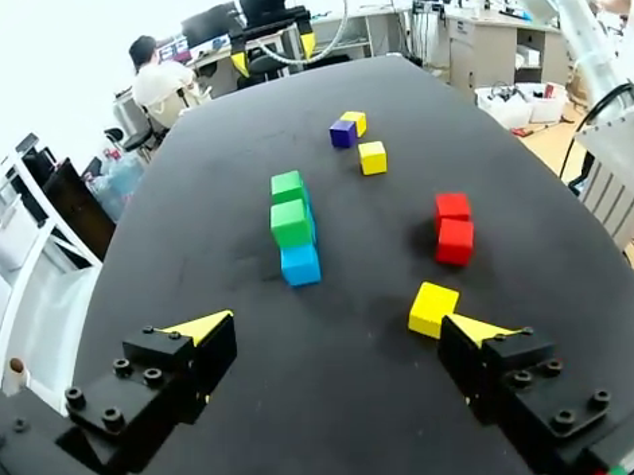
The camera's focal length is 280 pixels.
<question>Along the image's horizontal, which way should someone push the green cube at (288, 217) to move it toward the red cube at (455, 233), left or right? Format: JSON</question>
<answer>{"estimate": "right"}</answer>
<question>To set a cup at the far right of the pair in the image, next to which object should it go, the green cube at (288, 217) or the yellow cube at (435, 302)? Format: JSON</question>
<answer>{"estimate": "the yellow cube"}</answer>
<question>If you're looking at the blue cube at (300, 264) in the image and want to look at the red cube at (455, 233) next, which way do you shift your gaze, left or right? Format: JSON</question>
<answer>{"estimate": "right"}</answer>
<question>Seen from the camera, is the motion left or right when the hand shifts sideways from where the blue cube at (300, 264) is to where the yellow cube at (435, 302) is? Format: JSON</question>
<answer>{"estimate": "right"}</answer>
